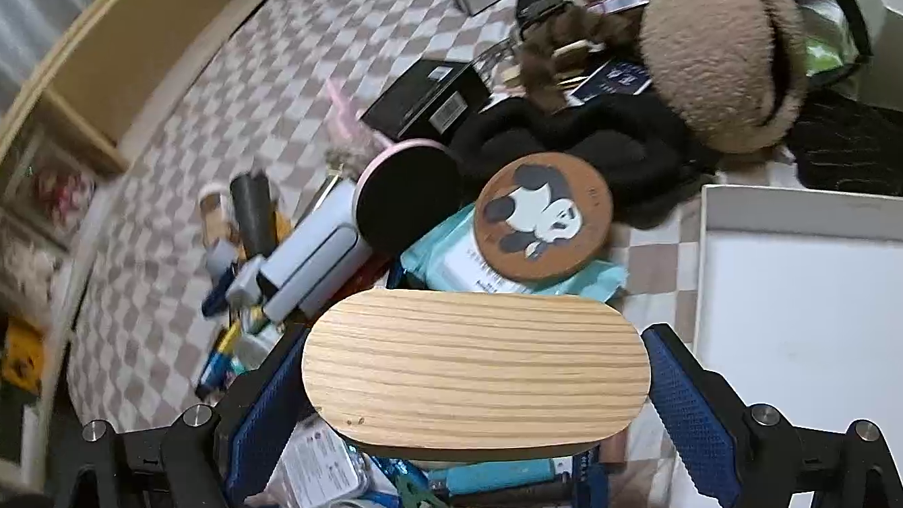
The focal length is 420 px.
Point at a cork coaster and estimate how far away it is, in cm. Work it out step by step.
Position in the image: (542, 216)
Endpoints: (473, 226), (612, 206)
Apparent span = √((612 − 473)² + (226 − 206)²) = 140 px
Physical span ≈ 9.6 cm
Distance from the camera = focal length × physical span / apparent span = 420 × 9.6 / 140 = 28.8 cm
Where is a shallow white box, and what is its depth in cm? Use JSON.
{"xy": [827, 268], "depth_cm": 22.3}
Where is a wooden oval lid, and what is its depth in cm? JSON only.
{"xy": [418, 374], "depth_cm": 9.2}
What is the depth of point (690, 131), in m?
0.277
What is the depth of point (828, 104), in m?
0.267
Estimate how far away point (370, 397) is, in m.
0.087
